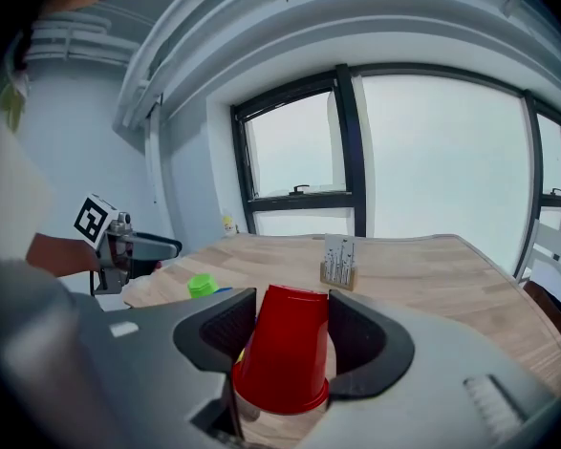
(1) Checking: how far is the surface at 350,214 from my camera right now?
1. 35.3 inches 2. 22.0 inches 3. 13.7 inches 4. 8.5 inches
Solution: 1
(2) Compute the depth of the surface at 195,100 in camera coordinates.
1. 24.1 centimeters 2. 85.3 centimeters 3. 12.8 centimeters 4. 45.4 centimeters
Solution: 2
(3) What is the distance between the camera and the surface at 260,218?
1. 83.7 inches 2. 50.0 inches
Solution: 2
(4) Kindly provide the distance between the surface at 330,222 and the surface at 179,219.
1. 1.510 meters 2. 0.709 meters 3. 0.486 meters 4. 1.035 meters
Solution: 1
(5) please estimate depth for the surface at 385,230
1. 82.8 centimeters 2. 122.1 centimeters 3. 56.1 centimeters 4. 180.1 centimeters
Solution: 1
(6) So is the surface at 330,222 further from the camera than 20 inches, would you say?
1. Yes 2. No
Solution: 1
